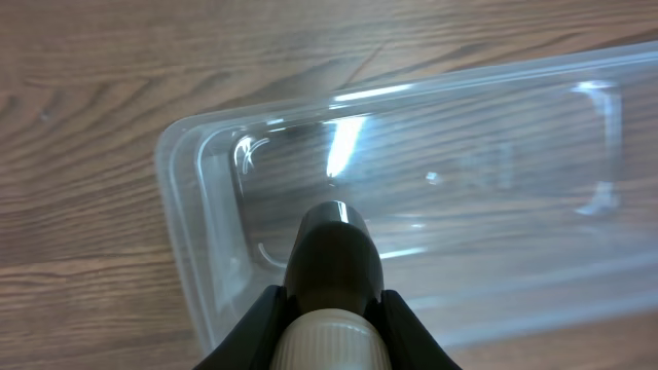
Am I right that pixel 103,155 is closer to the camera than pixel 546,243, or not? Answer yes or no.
yes
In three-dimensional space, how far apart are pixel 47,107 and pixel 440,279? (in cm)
Around 32 cm, point to point.
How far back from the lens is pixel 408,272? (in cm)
Estimated at 27 cm.
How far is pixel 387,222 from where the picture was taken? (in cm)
Close to 26 cm.
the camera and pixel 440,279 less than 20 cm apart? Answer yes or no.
no
